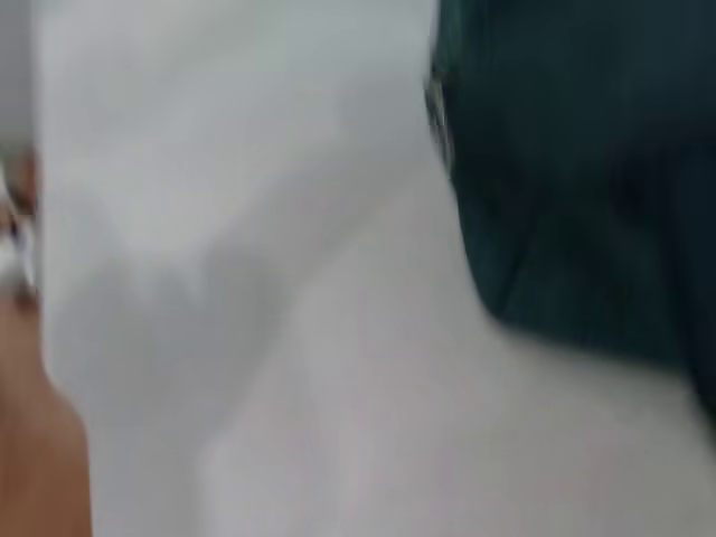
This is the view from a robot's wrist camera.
the spot at x=376, y=33 z-depth: 44.0 cm
real distance the spot at x=261, y=317 to the spot at x=376, y=33: 20.7 cm
the spot at x=285, y=201 camera distance: 39.1 cm
depth at the spot at x=261, y=317: 35.5 cm
